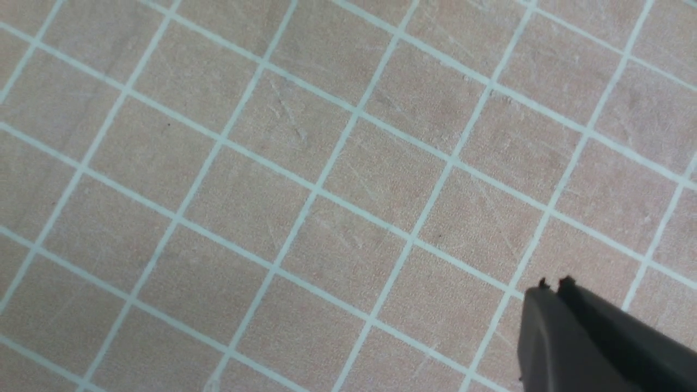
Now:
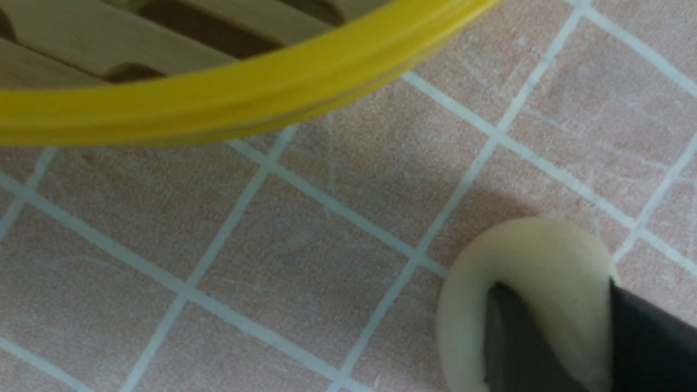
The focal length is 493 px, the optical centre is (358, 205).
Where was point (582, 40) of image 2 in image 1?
out of view
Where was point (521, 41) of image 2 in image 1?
out of view
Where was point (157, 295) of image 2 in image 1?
out of view
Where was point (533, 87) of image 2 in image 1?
out of view
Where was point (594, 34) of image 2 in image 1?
out of view
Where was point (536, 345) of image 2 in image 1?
on the gripper
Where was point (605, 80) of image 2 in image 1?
out of view
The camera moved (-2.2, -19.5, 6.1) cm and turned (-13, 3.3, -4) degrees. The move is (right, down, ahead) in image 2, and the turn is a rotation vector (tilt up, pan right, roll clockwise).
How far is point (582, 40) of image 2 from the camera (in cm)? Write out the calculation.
Same point in image 1: out of view, so can't triangulate
Depth by eye ≈ 13.4 cm
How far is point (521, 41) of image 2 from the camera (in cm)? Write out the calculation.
Same point in image 1: out of view, so can't triangulate
Depth by eye ≈ 13.3 cm
